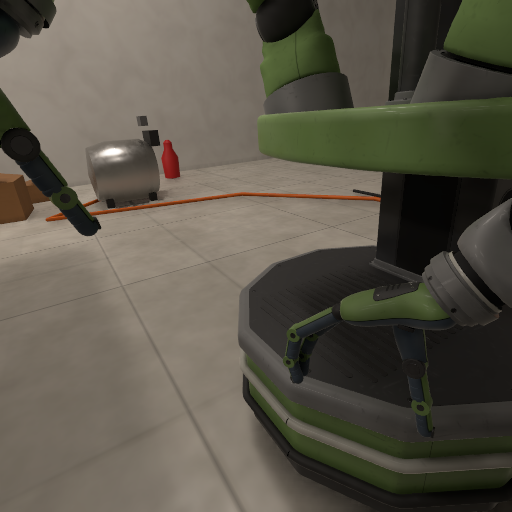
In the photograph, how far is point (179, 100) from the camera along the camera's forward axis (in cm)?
434.4

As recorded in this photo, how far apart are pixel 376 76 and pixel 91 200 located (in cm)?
534.6

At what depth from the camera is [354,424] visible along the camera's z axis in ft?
1.593

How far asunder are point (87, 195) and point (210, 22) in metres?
2.756

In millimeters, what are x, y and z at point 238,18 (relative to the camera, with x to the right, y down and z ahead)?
(-232, -3148, 4421)

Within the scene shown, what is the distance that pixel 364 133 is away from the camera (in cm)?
42.8

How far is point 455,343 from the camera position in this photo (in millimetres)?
557

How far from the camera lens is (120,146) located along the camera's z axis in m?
2.754

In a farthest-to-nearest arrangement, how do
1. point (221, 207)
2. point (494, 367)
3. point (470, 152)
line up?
1. point (221, 207)
2. point (494, 367)
3. point (470, 152)

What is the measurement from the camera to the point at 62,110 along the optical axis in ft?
12.253

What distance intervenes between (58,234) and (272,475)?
6.995 feet

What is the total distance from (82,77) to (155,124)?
90.6cm

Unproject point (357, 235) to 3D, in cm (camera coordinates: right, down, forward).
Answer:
(55.1, -11.1, 181.2)

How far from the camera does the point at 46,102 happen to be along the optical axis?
3.640 metres

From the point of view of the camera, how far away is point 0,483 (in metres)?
0.655

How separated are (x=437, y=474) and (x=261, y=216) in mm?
1903

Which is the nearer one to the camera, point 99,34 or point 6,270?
point 6,270

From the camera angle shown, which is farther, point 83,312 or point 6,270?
point 6,270

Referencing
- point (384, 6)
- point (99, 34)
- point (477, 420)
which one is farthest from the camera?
point (384, 6)

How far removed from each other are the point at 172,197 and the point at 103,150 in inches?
26.30

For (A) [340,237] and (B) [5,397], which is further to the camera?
(A) [340,237]

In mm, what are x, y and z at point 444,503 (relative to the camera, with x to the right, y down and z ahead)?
(274, 360, 485)

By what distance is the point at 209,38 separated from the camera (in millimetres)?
4308
